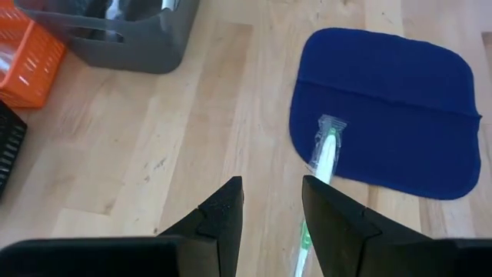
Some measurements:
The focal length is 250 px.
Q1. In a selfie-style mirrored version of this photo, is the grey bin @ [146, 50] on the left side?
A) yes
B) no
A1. B)

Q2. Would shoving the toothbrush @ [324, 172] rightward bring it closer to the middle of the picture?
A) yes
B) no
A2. B)

